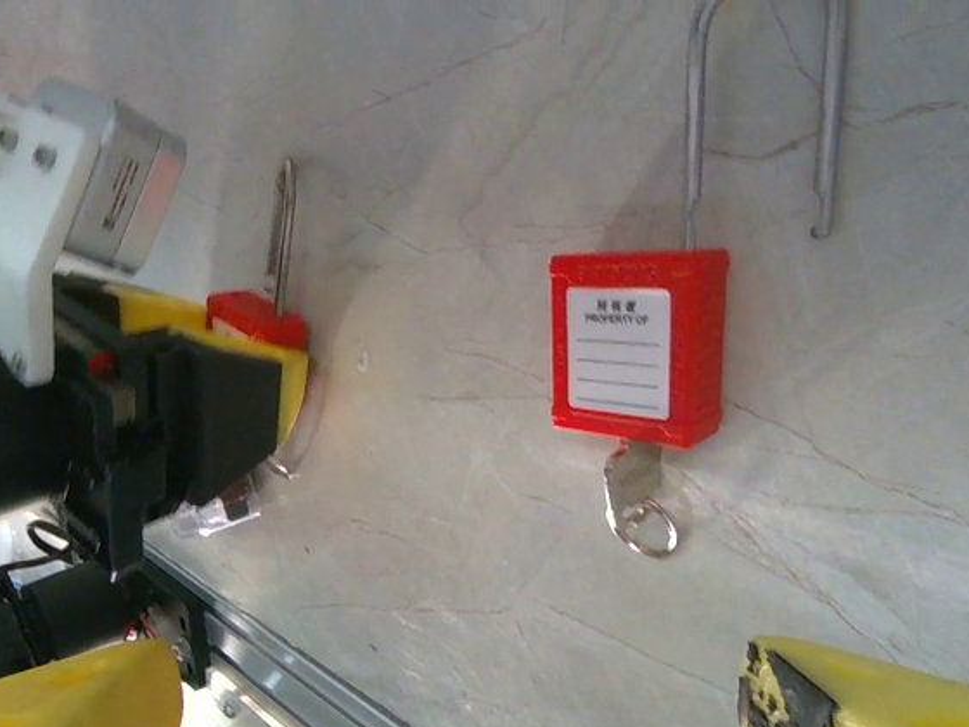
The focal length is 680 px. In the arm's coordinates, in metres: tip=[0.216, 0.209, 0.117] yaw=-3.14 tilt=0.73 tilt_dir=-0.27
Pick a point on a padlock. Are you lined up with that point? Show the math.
Padlock: at (637, 319)
Where the gripper would land if it went straight down: (738, 464)
Error right in the picture ~ -0.019 m
Error up in the picture ~ 0.037 m
Picture right, in the arm's axes = (cos(yaw), sin(yaw)) = (cos(-3.14), sin(-3.14)) = (-1.000, -0.002)
Picture up, in the arm's axes = (-sin(yaw), cos(yaw)) = (0.002, -1.000)
Move = error right * picture right + error up * picture up = -0.019 * (-1.000, -0.002) + 0.037 * (0.002, -1.000) = (0.019, -0.037) m
Goal = tip + move = (0.216, 0.209) + (0.019, -0.037) = (0.235, 0.172) m
Length of the move = sqrt(0.019**2 + (-0.037)**2) = 0.042 m
Lined up (within 0.02 m)? 0.042 >= 0.02, so no
